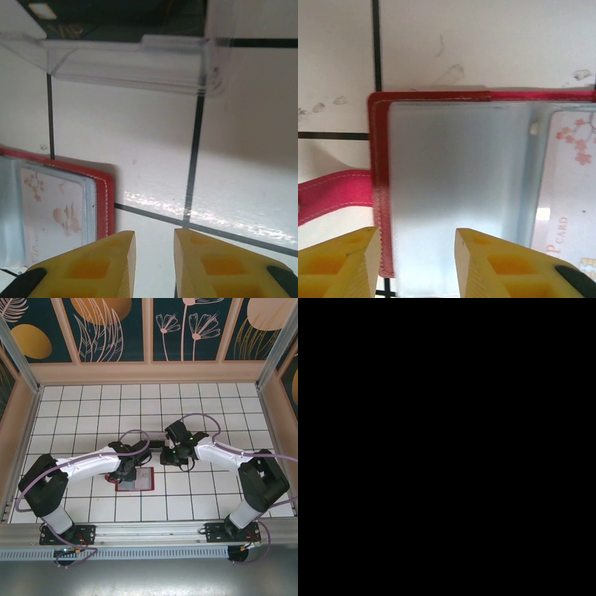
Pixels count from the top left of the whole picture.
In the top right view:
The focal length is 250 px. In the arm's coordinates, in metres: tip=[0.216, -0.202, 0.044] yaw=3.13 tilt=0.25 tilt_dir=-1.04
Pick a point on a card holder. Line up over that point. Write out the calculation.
Card holder: pixel (378, 154)
Where the gripper would land: (425, 201)
Offset right in the image: about -0.023 m
Offset up in the image: about 0.024 m
Image right, in the arm's axes = (cos(yaw), sin(yaw)) = (cos(3.13), sin(3.13)) = (-1.000, 0.012)
Image up, in the arm's axes = (-sin(yaw), cos(yaw)) = (-0.012, -1.000)
Move = offset right * image right + offset up * image up = -0.023 * (-1.000, 0.012) + 0.024 * (-0.012, -1.000) = (0.023, -0.024) m
Goal = tip + move = (0.216, -0.202) + (0.023, -0.024) = (0.239, -0.226) m
Distance to move = sqrt(0.023^2 + (-0.024)^2) = 0.033 m
Lined up before moving (within 0.02 m)? 0.033 >= 0.02, so no
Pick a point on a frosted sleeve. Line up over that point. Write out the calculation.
Frosted sleeve: pixel (458, 179)
Where the gripper would land: (425, 201)
Offset right in the image: about 0.016 m
Offset up in the image: about 0.012 m
Image right, in the arm's axes = (cos(yaw), sin(yaw)) = (cos(3.13), sin(3.13)) = (-1.000, 0.012)
Image up, in the arm's axes = (-sin(yaw), cos(yaw)) = (-0.012, -1.000)
Move = offset right * image right + offset up * image up = 0.016 * (-1.000, 0.012) + 0.012 * (-0.012, -1.000) = (-0.016, -0.012) m
Goal = tip + move = (0.216, -0.202) + (-0.016, -0.012) = (0.200, -0.214) m
Distance to move = sqrt((-0.016)^2 + (-0.012)^2) = 0.02000 m
Lined up before moving (within 0.02 m)? 0.02000 >= 0.02, so no
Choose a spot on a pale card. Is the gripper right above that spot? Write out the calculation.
Pale card: pixel (579, 198)
Where the gripper would land: (425, 201)
Offset right in the image: about 0.071 m
Offset up in the image: about 0.007 m
Image right, in the arm's axes = (cos(yaw), sin(yaw)) = (cos(3.13), sin(3.13)) = (-1.000, 0.012)
Image up, in the arm's axes = (-sin(yaw), cos(yaw)) = (-0.012, -1.000)
Move = offset right * image right + offset up * image up = 0.071 * (-1.000, 0.012) + 0.007 * (-0.012, -1.000) = (-0.071, -0.006) m
Goal = tip + move = (0.216, -0.202) + (-0.071, -0.006) = (0.145, -0.208) m
Distance to move = sqrt((-0.071)^2 + (-0.006)^2) = 0.071 m
Lined up (within 0.02 m)? 0.071 >= 0.02, so no
